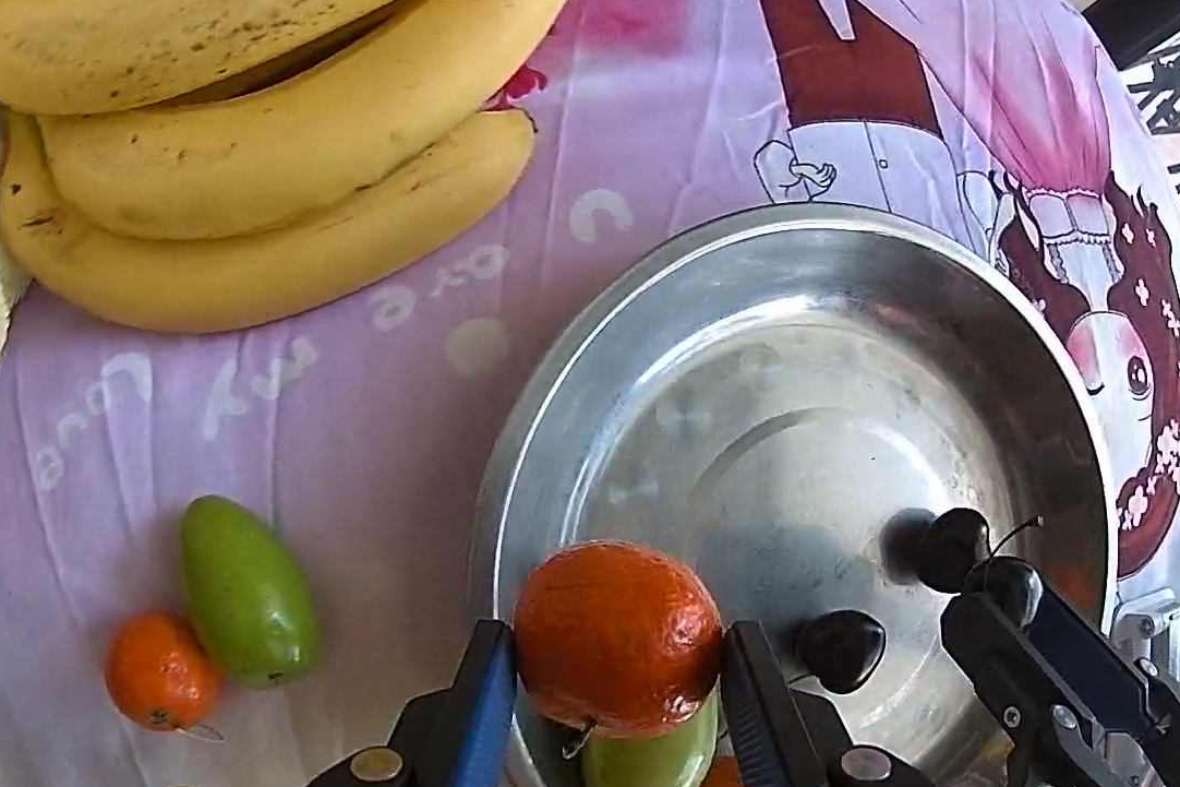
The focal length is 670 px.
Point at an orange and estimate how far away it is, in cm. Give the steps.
Location: (617, 632)
Opposite edges: (516, 639), (721, 639)
Apparent size = 721 - 516 = 205 px
True size ≈ 3.6 cm
Depth = focal length · true size / apparent size = 670 · 3.6 / 205 = 11.8 cm
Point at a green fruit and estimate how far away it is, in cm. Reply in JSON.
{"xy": [248, 603], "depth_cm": 15.6}
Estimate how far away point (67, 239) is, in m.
0.134
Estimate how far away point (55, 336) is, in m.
0.166
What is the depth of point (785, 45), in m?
0.232
